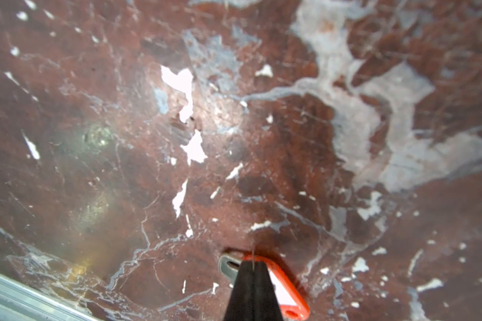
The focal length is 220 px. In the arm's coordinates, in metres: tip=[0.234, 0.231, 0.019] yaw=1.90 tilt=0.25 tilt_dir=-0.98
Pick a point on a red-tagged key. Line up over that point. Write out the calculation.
Red-tagged key: pixel (285, 291)
Spot straight below the gripper: (253, 248)
Offset right in the image: about 0.017 m
Offset up in the image: about -0.022 m
Image right, in the arm's axes = (cos(yaw), sin(yaw)) = (cos(1.90), sin(1.90)) = (-0.323, 0.946)
Image up, in the arm's axes = (-sin(yaw), cos(yaw)) = (-0.946, -0.323)
Move = offset right * image right + offset up * image up = 0.017 * (-0.323, 0.946) + (-0.022) * (-0.946, -0.323) = (0.015, 0.023) m
New position = tip + move = (0.234, 0.231) + (0.015, 0.023) = (0.249, 0.254) m
Distance to move = sqrt(0.015^2 + 0.023^2) = 0.027 m
Already lined up (within 0.02 m)? 0.027 >= 0.02, so no
